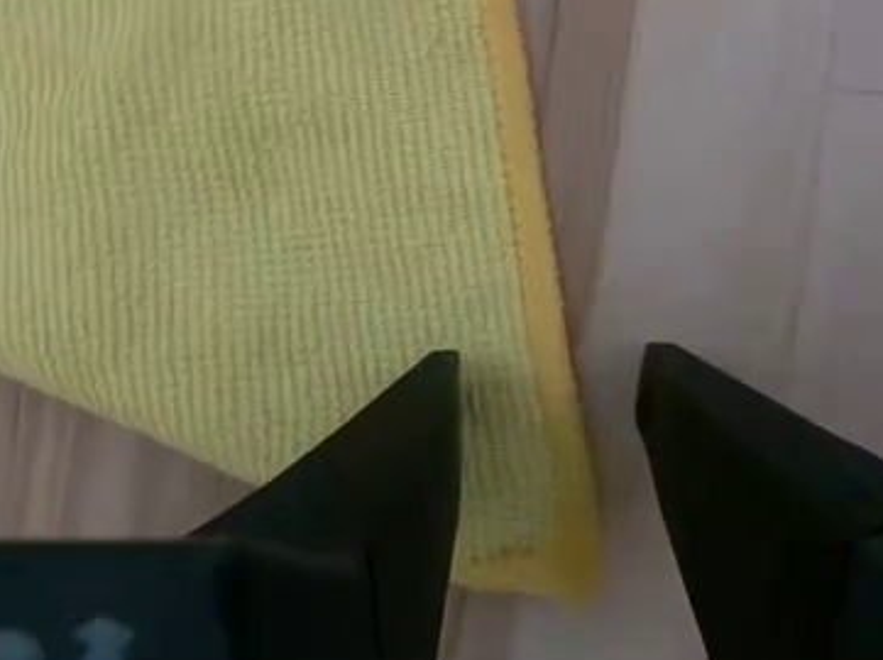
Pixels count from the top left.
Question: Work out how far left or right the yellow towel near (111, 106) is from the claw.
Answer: 6.1 centimetres to the left

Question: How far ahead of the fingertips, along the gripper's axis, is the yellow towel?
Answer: 1.4 centimetres

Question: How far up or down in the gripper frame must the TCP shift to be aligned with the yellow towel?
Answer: 3.6 centimetres up

